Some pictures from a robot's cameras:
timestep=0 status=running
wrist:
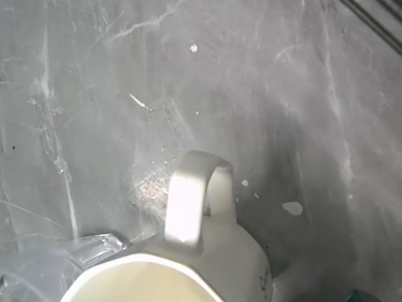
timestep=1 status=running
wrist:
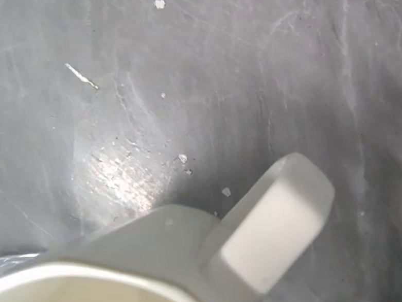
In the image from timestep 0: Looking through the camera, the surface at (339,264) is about 213 mm away.
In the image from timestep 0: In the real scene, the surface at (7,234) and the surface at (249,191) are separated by 191 mm, point to point.
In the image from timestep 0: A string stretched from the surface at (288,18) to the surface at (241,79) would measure 45 mm.
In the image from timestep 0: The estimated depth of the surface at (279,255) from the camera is 225 mm.
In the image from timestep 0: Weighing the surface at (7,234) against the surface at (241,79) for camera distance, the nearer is the surface at (241,79).
